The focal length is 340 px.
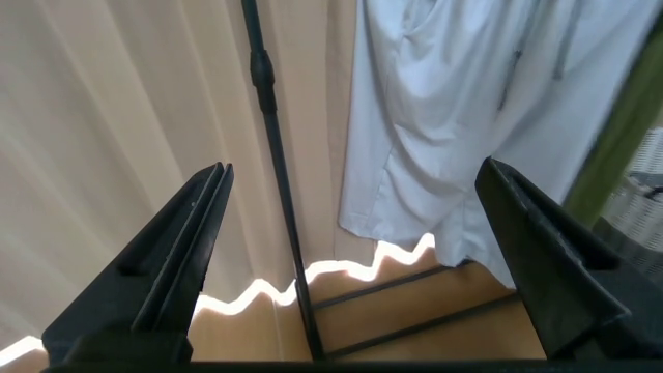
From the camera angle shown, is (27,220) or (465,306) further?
(465,306)

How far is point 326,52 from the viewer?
72.6 centimetres

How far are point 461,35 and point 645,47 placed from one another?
0.255 m

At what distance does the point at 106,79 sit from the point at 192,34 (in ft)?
0.587

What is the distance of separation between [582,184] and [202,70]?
0.784 m

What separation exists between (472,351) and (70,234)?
3.634ft

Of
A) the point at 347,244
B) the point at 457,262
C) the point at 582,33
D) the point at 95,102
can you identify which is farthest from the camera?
the point at 347,244

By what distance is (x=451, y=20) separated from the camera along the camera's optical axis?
1.815ft

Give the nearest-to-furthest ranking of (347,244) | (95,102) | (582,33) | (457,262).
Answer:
(582,33)
(95,102)
(457,262)
(347,244)

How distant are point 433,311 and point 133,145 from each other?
964 millimetres

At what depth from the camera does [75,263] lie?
2.897ft

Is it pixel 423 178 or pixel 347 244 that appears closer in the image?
pixel 423 178

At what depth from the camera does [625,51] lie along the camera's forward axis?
1.630 feet

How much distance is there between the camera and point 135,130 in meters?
0.701

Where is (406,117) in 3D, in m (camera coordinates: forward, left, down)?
(0.692, -0.154, -0.142)

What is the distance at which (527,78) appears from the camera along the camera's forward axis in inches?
21.32

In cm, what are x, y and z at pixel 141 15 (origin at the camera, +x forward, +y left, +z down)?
(56.9, 32.2, -29.2)

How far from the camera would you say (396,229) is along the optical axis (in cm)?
97.8

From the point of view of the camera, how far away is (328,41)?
708 mm

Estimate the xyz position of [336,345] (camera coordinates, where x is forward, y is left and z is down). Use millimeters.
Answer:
(1022, -16, 479)

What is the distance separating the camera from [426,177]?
781 millimetres

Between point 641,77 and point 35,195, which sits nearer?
point 641,77

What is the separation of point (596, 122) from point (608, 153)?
0.240 ft
